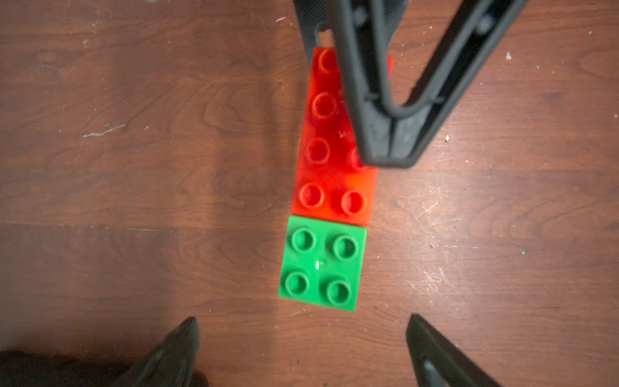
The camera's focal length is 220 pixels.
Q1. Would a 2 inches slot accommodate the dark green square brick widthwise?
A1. Yes

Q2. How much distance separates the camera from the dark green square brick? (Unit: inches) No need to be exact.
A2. 3 inches

